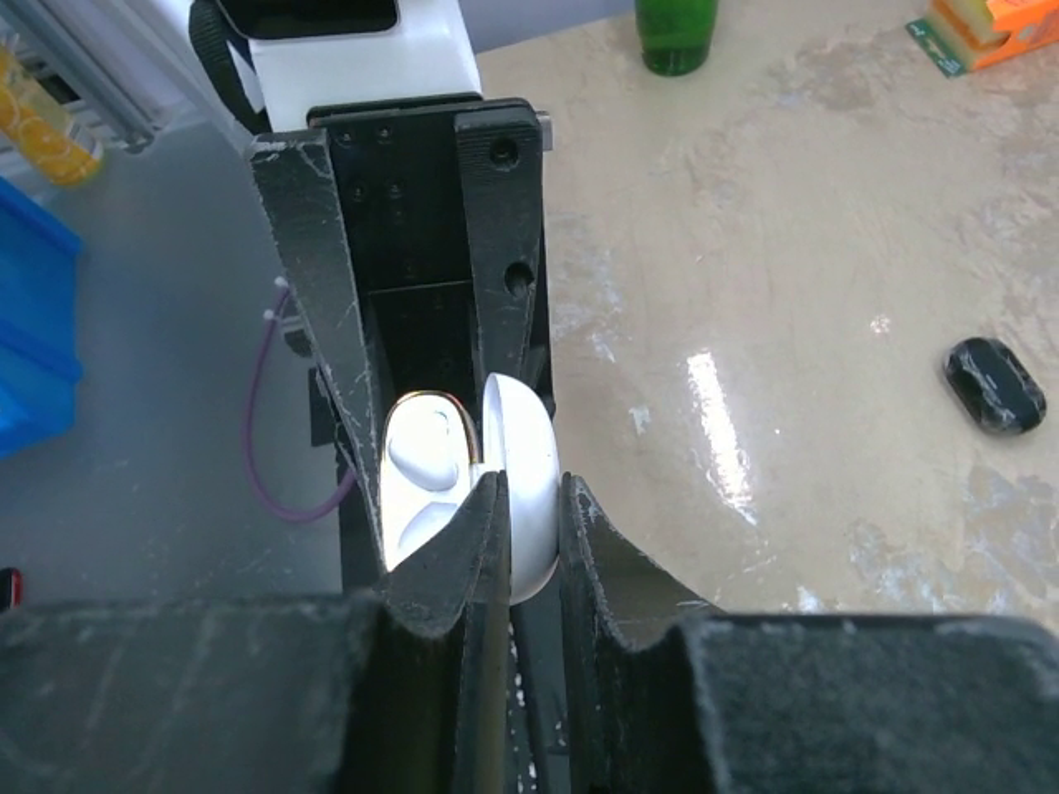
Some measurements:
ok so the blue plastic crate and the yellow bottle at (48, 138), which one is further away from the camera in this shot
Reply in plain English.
The yellow bottle is the farther one.
